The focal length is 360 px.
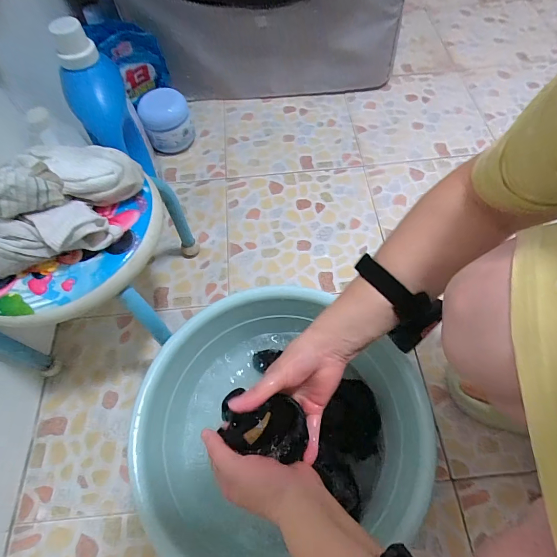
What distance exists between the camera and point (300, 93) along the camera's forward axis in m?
0.935

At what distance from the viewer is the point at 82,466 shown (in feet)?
1.742

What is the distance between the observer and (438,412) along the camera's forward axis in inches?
21.46

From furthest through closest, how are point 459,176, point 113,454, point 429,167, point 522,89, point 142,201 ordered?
1. point 522,89
2. point 429,167
3. point 113,454
4. point 142,201
5. point 459,176

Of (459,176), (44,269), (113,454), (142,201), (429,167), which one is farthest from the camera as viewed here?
(429,167)

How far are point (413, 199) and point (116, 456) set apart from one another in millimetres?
708

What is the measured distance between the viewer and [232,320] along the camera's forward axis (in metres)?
0.523

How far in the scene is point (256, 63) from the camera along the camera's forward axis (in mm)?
864

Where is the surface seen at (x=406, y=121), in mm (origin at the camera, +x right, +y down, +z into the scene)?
(307, -378, 862)

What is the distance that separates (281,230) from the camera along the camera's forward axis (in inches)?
28.67

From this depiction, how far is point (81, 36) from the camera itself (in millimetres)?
552

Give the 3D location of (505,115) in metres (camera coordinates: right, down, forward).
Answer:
(0.525, -0.378, 0.830)

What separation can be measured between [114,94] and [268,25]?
37.4 cm

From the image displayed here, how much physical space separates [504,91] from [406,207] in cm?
44.6

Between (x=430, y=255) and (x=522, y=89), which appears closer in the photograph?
(x=430, y=255)

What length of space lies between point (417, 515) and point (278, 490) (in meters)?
0.172

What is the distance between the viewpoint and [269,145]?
863 mm

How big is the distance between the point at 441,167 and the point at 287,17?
1.501 feet

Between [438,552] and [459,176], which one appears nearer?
[459,176]

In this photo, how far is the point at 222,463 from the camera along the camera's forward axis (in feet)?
1.081

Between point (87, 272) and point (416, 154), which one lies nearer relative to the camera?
point (87, 272)

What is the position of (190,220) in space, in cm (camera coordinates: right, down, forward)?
(-18.1, -12.0, 74.5)

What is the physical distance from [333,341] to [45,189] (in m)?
0.329
